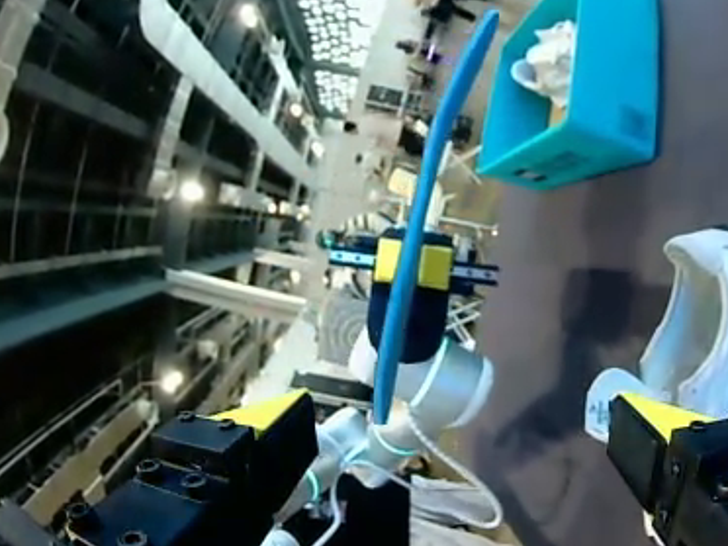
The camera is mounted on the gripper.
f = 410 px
farther object (point (415, 81) | point (664, 523)): Point (415, 81)
point (406, 179) depth (from camera): 3.06 m
point (241, 181) depth (from camera): 7.81 m
viewer distance to point (384, 2): 6.11 m
point (288, 218) distance from viewpoint: 7.85 m
d(point (664, 523), point (241, 181)): 8.35 m
point (134, 421) distance from lens: 6.09 m
distance point (288, 218) to point (384, 2): 4.34 m
